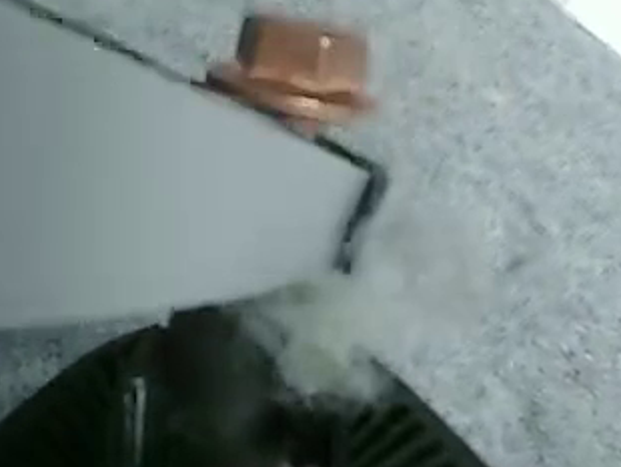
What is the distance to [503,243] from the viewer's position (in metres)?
0.316

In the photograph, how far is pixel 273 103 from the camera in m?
0.093

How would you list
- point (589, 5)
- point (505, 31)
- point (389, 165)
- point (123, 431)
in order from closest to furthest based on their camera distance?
1. point (123, 431)
2. point (389, 165)
3. point (505, 31)
4. point (589, 5)

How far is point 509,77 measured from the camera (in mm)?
393

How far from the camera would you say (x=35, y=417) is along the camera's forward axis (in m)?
0.103

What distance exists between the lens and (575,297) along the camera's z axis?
0.315 m

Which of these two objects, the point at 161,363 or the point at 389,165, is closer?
the point at 161,363

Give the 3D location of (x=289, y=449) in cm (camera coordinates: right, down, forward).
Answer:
(-0.3, 2.9, 12.2)

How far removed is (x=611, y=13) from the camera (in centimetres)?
44.6

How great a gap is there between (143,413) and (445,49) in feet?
0.971

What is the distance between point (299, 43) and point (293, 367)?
42mm

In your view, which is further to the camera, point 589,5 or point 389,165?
point 589,5

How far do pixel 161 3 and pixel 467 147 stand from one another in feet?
0.414

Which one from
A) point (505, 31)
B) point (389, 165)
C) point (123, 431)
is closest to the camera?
point (123, 431)

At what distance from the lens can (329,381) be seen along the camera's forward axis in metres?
0.114

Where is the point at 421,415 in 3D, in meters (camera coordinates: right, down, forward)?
(0.013, 0.022, 0.110)

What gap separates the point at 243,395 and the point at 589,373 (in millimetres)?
204

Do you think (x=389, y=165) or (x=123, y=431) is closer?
(x=123, y=431)

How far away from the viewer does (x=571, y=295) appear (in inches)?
12.36

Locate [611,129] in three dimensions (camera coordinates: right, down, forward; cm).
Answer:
(13.2, -4.6, 40.1)

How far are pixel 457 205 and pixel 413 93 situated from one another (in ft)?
0.188

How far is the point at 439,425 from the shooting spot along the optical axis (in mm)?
107

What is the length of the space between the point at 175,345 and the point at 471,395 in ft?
0.539
